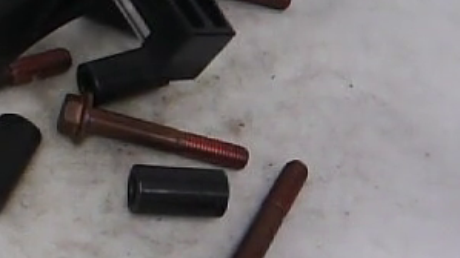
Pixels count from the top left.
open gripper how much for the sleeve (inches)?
Around 0.7 in across.

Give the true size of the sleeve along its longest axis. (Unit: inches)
It's 1.4 in long.

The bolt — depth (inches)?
Somewhere near 10.6 in.

